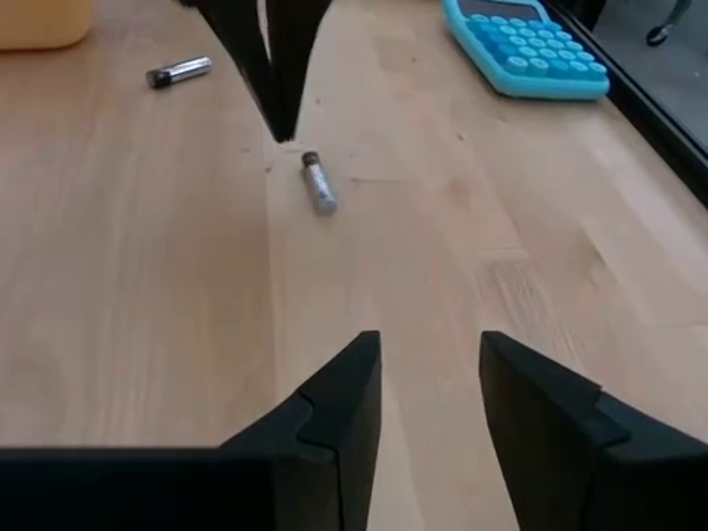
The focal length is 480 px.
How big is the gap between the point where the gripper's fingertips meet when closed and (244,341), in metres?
0.111

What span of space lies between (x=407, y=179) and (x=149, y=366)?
0.573ft

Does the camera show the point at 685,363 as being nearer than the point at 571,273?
Yes

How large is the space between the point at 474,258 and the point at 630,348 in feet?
0.289

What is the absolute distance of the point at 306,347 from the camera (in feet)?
0.661

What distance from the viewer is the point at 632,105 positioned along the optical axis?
0.382 metres

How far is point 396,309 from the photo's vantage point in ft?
0.725

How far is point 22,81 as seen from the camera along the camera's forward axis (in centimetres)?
29.6

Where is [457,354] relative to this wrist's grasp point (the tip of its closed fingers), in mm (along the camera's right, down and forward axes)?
(28, 20, 100)

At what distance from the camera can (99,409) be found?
0.174 m

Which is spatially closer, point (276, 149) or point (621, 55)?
point (276, 149)

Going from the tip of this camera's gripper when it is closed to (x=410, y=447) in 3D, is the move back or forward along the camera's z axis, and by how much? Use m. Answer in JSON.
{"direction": "forward", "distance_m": 0.070}

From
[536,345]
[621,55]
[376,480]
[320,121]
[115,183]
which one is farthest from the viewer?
[621,55]

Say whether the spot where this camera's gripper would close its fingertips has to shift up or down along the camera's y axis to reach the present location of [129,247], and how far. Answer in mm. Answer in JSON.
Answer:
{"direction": "up", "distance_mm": 27}

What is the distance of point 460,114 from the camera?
35.0 centimetres

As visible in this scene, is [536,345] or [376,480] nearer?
[376,480]

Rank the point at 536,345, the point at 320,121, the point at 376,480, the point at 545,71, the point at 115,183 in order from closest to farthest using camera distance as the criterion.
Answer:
the point at 376,480 → the point at 536,345 → the point at 115,183 → the point at 320,121 → the point at 545,71

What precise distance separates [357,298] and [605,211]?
0.182 metres

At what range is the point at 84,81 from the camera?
0.306 m

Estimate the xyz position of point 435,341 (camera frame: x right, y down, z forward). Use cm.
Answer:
(3.7, 3.4, 21.2)

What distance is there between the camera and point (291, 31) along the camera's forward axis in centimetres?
21.2

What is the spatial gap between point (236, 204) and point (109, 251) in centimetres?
6.3

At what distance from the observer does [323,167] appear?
11.15 inches

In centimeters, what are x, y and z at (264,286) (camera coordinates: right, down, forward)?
(-4.0, 1.0, 21.9)

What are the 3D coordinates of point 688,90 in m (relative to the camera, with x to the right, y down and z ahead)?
(1.880, -0.984, 2.555)

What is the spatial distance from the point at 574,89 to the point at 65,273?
37.1 cm

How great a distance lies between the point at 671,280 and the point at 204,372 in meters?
0.253
